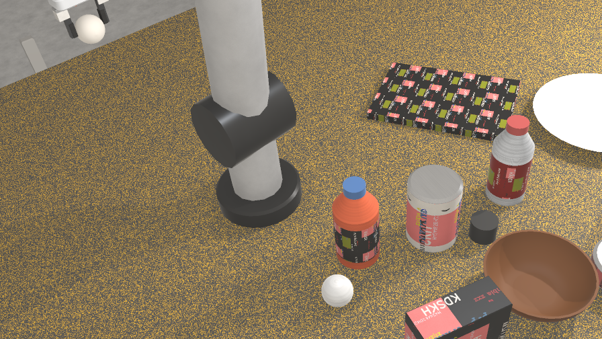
Can you tell how far the ball @ <90, 29> is from the camera?
~45.6 inches
Could you check which is nearer to the camera, the spot at pixel <243, 9> or the spot at pixel <425, 89>?
the spot at pixel <243, 9>
The bottle @ <510, 163> — depth?
~33.4 inches
